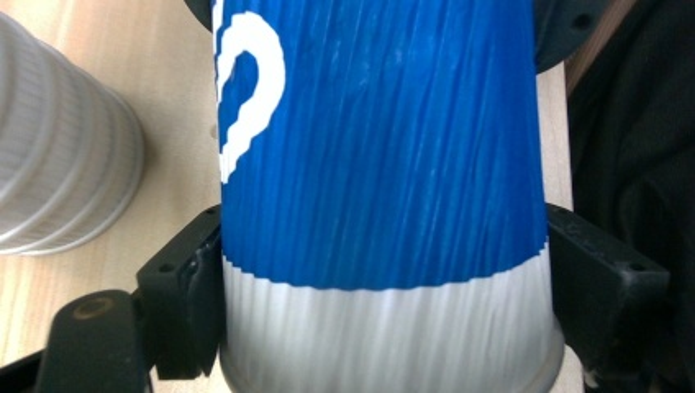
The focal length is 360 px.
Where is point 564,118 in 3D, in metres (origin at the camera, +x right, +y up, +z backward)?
(0.094, 0.033, -0.152)

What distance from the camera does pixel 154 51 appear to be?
16.0 centimetres

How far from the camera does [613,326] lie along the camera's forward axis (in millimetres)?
60

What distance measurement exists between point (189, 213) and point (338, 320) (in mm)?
115

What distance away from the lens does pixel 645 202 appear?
179mm

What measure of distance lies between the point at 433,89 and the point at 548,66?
0.035 meters

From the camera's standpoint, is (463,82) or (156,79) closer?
(463,82)

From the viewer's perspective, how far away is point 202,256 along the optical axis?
71mm

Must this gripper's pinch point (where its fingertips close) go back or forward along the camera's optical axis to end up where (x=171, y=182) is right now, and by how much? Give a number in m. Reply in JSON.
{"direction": "forward", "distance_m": 0.035}

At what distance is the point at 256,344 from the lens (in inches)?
2.20

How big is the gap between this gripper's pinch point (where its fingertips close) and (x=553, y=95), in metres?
0.103

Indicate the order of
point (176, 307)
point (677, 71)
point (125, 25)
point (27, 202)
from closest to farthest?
1. point (176, 307)
2. point (27, 202)
3. point (125, 25)
4. point (677, 71)

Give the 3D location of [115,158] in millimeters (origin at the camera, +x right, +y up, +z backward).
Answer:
(-87, 14, -132)

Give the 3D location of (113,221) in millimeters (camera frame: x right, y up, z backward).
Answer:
(-95, -11, -144)

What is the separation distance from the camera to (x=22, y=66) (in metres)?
0.097

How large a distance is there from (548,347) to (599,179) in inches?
6.64

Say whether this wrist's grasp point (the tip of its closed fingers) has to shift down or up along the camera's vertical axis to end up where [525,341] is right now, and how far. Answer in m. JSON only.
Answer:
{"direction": "down", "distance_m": 0.017}

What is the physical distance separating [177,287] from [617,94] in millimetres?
237

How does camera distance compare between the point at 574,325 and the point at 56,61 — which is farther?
the point at 56,61

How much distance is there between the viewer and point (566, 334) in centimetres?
7.1

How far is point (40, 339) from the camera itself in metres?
0.136

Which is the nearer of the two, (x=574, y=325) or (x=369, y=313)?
(x=369, y=313)

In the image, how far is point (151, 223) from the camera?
14.4cm

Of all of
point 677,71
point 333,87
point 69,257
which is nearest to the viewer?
point 333,87

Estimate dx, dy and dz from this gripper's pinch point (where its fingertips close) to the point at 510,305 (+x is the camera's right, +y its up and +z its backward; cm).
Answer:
(1.4, -1.0, 6.0)

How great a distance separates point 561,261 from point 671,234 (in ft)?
0.510
